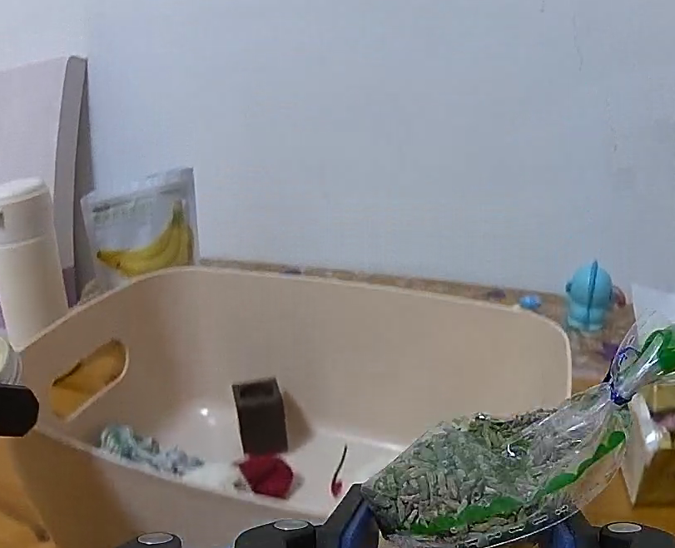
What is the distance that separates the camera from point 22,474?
11.53 inches

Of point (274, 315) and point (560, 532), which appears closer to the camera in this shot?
point (560, 532)

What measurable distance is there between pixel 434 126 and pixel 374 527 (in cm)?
62.0

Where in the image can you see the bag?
(507,468)

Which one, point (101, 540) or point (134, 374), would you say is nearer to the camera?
point (101, 540)

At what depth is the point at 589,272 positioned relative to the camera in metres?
0.587

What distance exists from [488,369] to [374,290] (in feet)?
0.289

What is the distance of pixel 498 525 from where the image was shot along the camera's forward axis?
10.5cm

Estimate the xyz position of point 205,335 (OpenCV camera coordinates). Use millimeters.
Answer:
(-99, 43, 456)

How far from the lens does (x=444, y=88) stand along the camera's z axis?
2.198 ft

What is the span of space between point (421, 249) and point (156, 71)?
0.426 metres

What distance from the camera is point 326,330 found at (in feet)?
1.372

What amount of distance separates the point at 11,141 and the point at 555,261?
2.527ft

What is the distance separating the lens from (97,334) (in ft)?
1.308

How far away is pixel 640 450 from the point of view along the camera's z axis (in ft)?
1.143

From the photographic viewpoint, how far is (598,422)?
10.7 cm

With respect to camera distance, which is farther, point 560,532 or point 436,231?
point 436,231

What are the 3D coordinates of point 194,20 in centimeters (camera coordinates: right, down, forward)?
(-19.3, -32.5, 73.8)
